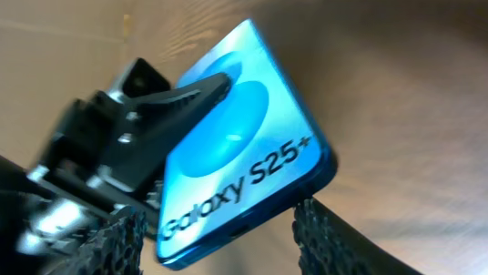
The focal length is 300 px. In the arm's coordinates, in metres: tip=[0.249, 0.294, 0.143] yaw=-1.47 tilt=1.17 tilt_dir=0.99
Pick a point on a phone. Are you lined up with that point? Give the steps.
Phone: at (252, 161)
Going straight down, the gripper lands at: (238, 224)
Error right in the image: about -0.004 m
Error up in the image: about 0.021 m
Image right, in the arm's axes = (cos(yaw), sin(yaw)) = (cos(-1.47), sin(-1.47)) = (0.101, -0.995)
Image up, in the arm's axes = (-sin(yaw), cos(yaw)) = (0.995, 0.101)
Move = error right * image right + error up * image up = -0.004 * (0.101, -0.995) + 0.021 * (0.995, 0.101) = (0.020, 0.006) m
New position = tip + move = (0.249, 0.294) + (0.020, 0.006) = (0.269, 0.300) m
Length of the move = sqrt(0.020^2 + 0.006^2) = 0.021 m
Lined up (within 0.02 m)? 0.021 >= 0.02, so no
